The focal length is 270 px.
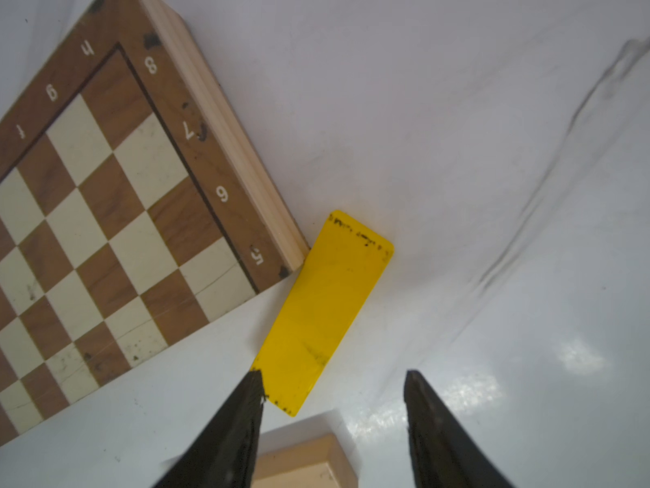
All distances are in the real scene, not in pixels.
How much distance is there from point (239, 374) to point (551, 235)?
160 mm

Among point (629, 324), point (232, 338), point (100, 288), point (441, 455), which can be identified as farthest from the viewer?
point (232, 338)

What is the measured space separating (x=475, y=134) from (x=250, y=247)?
9.7 cm

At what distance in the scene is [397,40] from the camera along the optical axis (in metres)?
0.105

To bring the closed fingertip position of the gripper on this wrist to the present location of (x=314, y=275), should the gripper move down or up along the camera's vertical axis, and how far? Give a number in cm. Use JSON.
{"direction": "up", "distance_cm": 3.5}

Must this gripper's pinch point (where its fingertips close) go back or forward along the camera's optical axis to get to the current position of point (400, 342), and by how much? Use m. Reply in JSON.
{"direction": "forward", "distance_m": 0.030}

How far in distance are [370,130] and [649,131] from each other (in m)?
0.098

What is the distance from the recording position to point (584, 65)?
0.305 feet

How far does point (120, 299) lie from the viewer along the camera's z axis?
126 millimetres

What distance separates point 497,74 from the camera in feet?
0.327

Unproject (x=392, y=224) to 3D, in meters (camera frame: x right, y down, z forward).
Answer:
(0.030, -0.008, 0.118)

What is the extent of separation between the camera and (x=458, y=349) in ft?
0.399

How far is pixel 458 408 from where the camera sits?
0.414 ft

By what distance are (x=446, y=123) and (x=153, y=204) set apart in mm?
123

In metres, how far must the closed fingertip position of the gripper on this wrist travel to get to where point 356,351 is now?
0.039

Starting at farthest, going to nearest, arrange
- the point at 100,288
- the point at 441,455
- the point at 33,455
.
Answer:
1. the point at 33,455
2. the point at 100,288
3. the point at 441,455

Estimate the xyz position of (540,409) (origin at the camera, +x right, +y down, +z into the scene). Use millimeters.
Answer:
(93, 66, 118)

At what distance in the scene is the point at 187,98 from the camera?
10.0 cm

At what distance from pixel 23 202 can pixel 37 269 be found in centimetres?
3.0

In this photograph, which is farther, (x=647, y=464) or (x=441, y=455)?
(x=647, y=464)

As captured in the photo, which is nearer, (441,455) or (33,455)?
(441,455)

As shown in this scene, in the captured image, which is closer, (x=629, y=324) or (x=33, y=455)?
(x=629, y=324)

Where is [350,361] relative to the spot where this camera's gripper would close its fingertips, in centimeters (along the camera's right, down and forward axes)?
(1.0, 0.6, 3.8)

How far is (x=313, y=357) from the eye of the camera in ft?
0.411

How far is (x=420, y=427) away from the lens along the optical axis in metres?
0.075

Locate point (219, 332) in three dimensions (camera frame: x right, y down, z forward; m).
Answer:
(-0.058, 0.045, 0.152)
